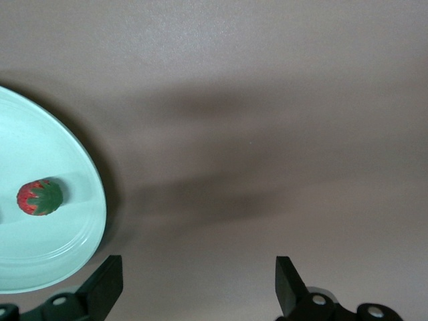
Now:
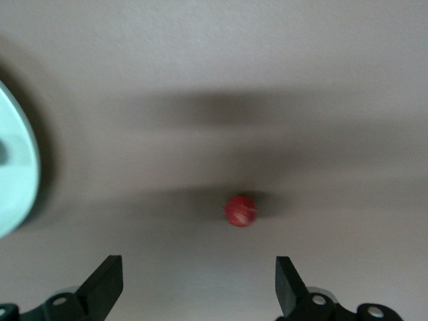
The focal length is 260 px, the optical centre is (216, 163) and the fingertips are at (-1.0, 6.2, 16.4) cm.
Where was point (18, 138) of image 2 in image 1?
[78, 175]
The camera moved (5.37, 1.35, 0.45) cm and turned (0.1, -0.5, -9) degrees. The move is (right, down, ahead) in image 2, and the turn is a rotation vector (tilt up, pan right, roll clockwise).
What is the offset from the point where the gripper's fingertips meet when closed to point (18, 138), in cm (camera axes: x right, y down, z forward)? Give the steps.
Match in image 1: (78, 175)
Lens distortion: small
Without the rotation = (78, 175) rotated by (-0.1, 0.5, 9) degrees = (81, 154)
Shift in x = 81 - 18 = 63 px
Pixels from centre = 81 - 216 = -135 px
Depth = (focal length · move right - pixels from centre · move ahead) / shift = (260 · 5.37 - (-135) · 0.45) / 63 = (1396.2 - (-60.75)) / 63 = 1456.95 / 63 = 23.1 cm
Right of the camera ≈ -17.8 cm
Down from the camera ≈ -2.2 cm
Offset = (right, down, depth) - fingertips = (-17.8, -2.2, 23.1) - (-1.0, 6.2, 16.4) = (-16.8, -8.4, 6.7) cm
Between the fingers? no
